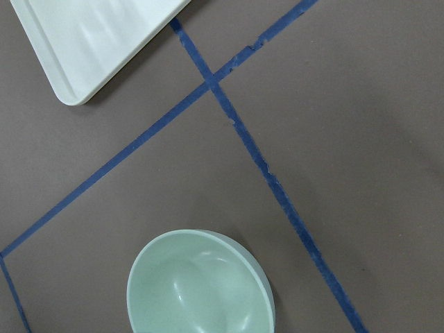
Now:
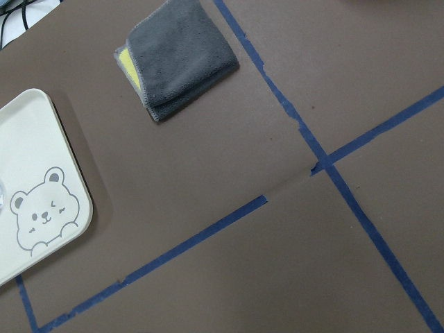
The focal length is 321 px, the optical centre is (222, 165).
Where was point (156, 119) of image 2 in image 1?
out of view
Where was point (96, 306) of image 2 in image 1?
[295, 21]
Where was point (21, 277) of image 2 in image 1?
[179, 20]
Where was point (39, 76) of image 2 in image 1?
out of view
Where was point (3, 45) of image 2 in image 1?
out of view
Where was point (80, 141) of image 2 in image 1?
out of view
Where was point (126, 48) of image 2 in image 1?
out of view
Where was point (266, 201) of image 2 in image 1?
out of view
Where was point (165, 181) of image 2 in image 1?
out of view
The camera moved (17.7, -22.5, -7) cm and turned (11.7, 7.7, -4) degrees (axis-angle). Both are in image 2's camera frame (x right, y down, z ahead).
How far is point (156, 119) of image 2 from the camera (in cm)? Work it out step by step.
In image 1: out of view, so can't triangulate
Estimated depth ≈ 38.6 cm
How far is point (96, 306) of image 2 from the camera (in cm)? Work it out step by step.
In image 1: (295, 21)
Lens distortion: small
Without the rotation = (295, 21) rotated by (-11.7, -7.7, 4) degrees = (254, 100)
Shift in y = 100 − 306 = -206 px
Pixels from centre = 100 − 165 = -65 px
Depth = (focal length × move down − pixels from centre × move ahead) / shift = (321 × (-22.5) − (-65) × (-7)) / (-206) = (-7222.5 − 455) / (-206) = -7677.5 / (-206) = 37.3 cm
